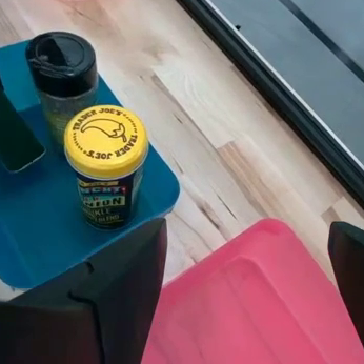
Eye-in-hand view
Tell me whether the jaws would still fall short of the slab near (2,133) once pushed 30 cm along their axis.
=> no
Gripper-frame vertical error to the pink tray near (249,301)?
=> 14.7 cm down
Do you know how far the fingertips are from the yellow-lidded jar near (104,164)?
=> approximately 12.1 cm
